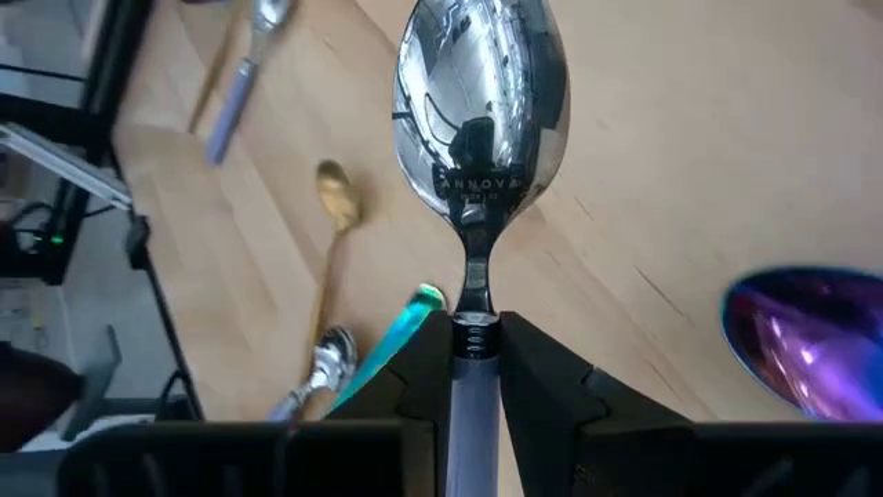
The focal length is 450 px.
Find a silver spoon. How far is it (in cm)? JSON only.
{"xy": [335, 352], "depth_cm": 24.6}
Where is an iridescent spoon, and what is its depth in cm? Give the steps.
Pixel: (802, 311)
Edge pixels: (802, 268), (802, 410)
Apparent size = 410 − 268 = 142 px
Physical size ≈ 3.7 cm
Distance = focal length × physical size ÷ apparent size = 450 × 3.7 ÷ 142 = 11.7 cm
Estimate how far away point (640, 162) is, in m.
0.162
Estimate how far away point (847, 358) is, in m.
0.107
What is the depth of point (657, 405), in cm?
6.4
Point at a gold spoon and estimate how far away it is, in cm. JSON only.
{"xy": [338, 195], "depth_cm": 24.7}
